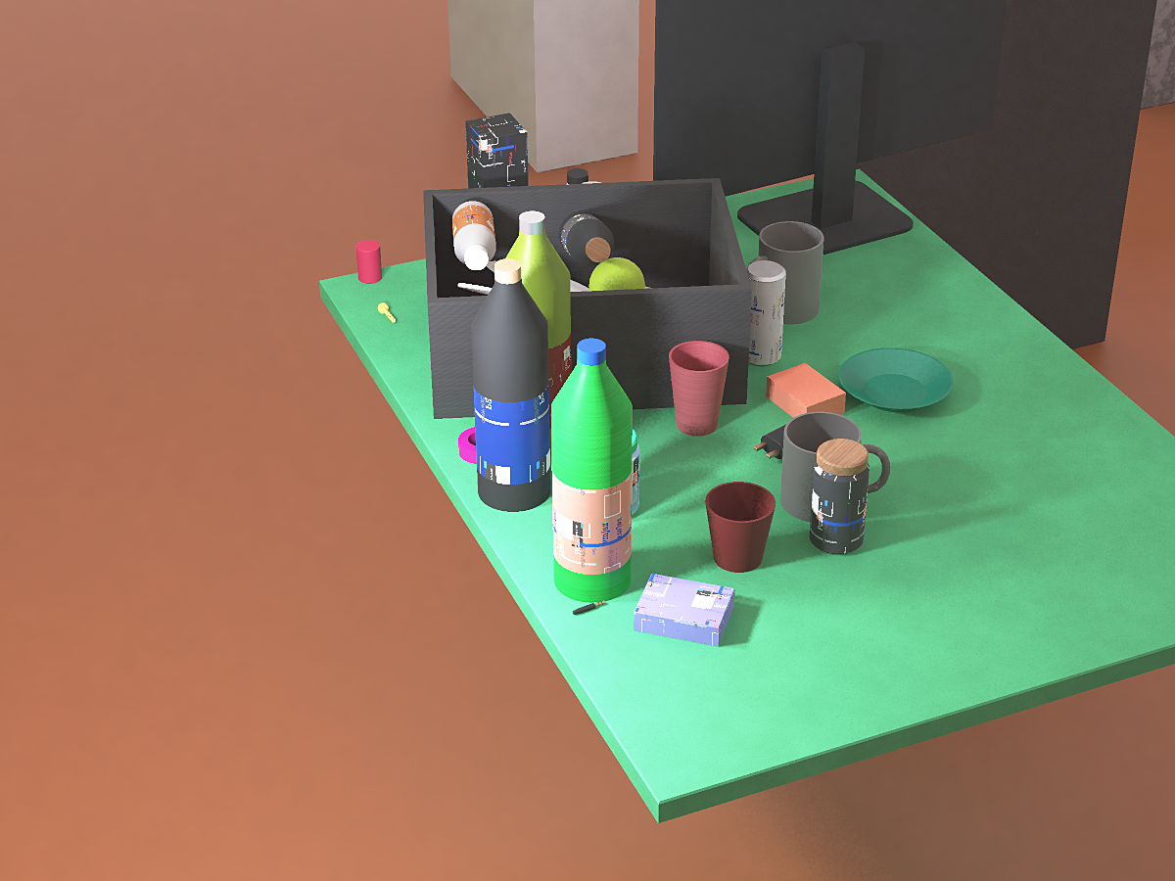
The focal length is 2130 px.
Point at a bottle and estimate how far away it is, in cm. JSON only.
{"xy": [511, 394], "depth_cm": 243.8}
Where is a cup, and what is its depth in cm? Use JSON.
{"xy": [739, 524], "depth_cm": 237.8}
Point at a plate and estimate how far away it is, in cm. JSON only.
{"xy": [896, 379], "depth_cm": 276.3}
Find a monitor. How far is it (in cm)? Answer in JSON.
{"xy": [818, 98], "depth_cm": 300.0}
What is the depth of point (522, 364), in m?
2.418
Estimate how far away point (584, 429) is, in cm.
225.7
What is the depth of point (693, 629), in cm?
231.8
